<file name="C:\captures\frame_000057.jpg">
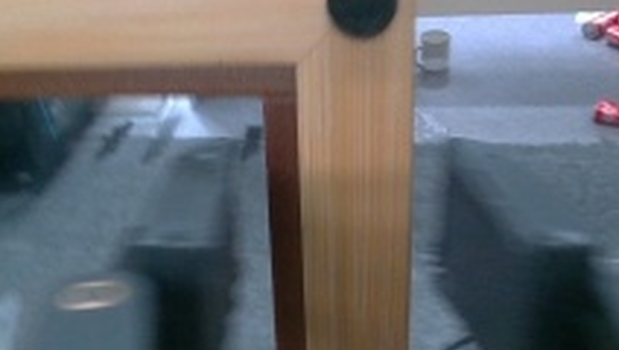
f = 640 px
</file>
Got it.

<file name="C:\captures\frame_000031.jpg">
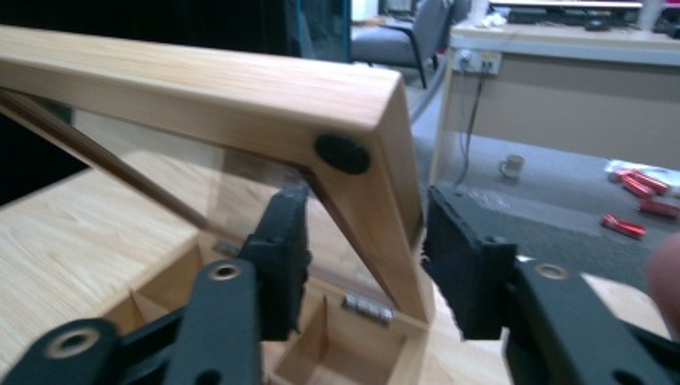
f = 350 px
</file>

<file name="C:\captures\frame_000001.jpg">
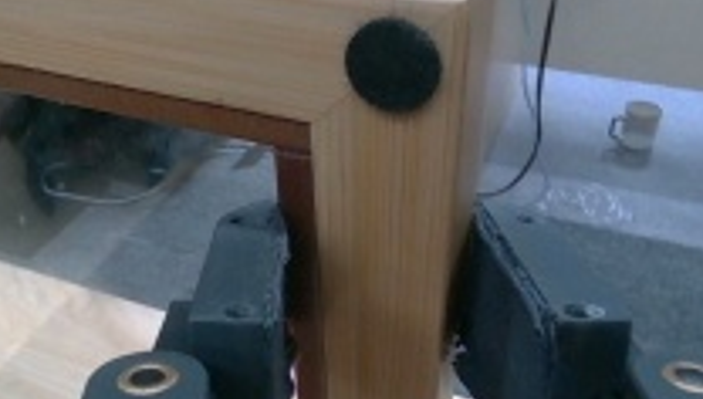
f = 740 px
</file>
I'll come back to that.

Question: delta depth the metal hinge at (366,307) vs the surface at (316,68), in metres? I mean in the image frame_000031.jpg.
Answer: Depth difference is 0.18 meters.

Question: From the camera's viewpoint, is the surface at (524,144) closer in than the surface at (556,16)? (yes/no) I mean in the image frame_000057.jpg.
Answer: yes

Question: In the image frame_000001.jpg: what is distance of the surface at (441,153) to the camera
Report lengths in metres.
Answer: Roughly 0.08 meters from the viewpoint.

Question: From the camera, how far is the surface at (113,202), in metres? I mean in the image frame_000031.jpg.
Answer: Maybe 0.52 meters.

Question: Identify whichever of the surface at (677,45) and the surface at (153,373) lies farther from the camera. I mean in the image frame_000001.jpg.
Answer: The surface at (677,45) lies farther out.

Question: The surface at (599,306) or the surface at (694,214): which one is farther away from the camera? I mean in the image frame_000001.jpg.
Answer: The surface at (694,214) is further.

